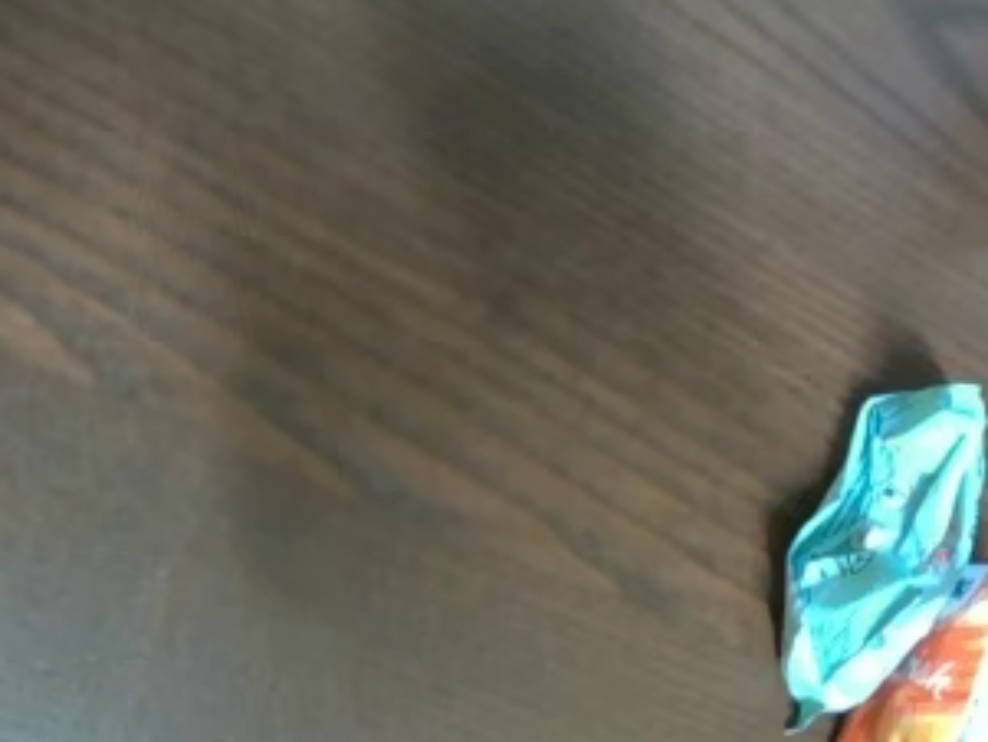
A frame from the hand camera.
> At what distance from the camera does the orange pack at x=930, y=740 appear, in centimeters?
Around 32.0 centimeters.
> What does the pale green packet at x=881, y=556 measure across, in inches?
Best guess: 1.9 inches.
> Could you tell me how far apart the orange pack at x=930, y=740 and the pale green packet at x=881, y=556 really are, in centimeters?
Best guess: 5.8 centimeters.
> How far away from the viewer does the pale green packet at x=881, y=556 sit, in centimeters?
About 33.6 centimeters.
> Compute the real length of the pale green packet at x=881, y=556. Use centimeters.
close to 12.4 centimeters
